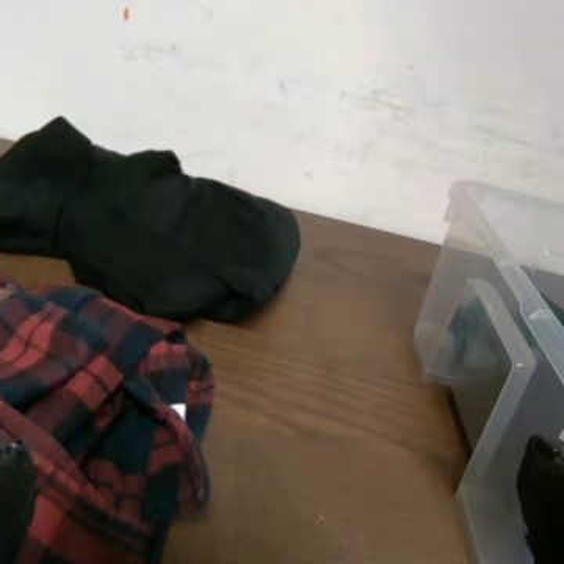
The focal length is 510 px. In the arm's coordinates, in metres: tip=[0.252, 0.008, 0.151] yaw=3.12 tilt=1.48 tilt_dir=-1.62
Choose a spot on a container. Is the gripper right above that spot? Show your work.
Container: pixel (530, 248)
Going straight down, the gripper lands: below the picture
Error right in the picture ≈ 0.230 m
Error up in the picture ≈ 0.294 m
Picture right, in the arm's axes = (cos(yaw), sin(yaw)) = (cos(3.12), sin(3.12)) = (-1.000, 0.022)
Picture up, in the arm's axes = (-sin(yaw), cos(yaw)) = (-0.022, -1.000)
Move = error right · picture right + error up · picture up = 0.230 · (-1.000, 0.022) + 0.294 · (-0.022, -1.000) = (-0.236, -0.289) m
New position = tip + move = (0.252, 0.008) + (-0.236, -0.289) = (0.016, -0.281) m
Length of the move = √((-0.236)² + (-0.289)²) = 0.373 m
Lined up (within 0.02 m)? 0.373 ≥ 0.02, so no
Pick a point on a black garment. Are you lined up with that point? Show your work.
Black garment: pixel (174, 242)
Going straight down, the gripper lands: below the picture
Error right in the picture ≈ -0.045 m
Error up in the picture ≈ 0.298 m
Picture right, in the arm's axes = (cos(yaw), sin(yaw)) = (cos(3.12), sin(3.12)) = (-1.000, 0.022)
Picture up, in the arm's axes = (-sin(yaw), cos(yaw)) = (-0.022, -1.000)
Move = error right · picture right + error up · picture up = -0.045 · (-1.000, 0.022) + 0.298 · (-0.022, -1.000) = (0.038, -0.299) m
New position = tip + move = (0.252, 0.008) + (0.038, -0.299) = (0.290, -0.291) m
Length of the move = √(0.038² + (-0.299)²) = 0.301 m
Lined up (within 0.02 m)? 0.301 ≥ 0.02, so no
